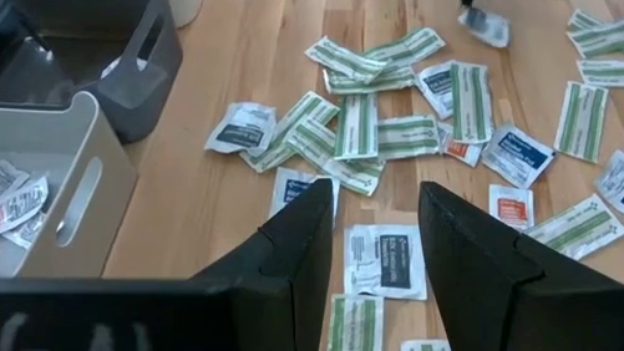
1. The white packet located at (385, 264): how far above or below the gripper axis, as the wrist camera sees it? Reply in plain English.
That's 12.3 cm down, gripper frame.
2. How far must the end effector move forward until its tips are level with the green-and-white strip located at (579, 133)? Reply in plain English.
About 22.4 cm along the axis.
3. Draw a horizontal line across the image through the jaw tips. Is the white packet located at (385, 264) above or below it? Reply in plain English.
In the image, the white packet located at (385, 264) is below the jaw tips.
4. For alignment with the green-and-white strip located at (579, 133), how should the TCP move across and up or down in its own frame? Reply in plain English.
Move the gripper 18.8 cm to the right and 5.9 cm down.
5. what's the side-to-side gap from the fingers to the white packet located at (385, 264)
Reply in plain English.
Close to 1.7 cm to the right.
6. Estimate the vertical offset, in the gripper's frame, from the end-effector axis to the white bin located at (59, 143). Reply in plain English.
The up/down offset of the white bin located at (59, 143) from the tool axis, in the tool frame, is 6.0 cm down.
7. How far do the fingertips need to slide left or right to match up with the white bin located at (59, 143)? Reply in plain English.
24.1 cm to the left, more or less.
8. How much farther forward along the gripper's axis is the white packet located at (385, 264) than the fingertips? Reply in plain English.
13.4 cm from the fingertips.
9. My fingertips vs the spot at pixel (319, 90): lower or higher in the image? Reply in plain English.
The fingertips are lower in the image.
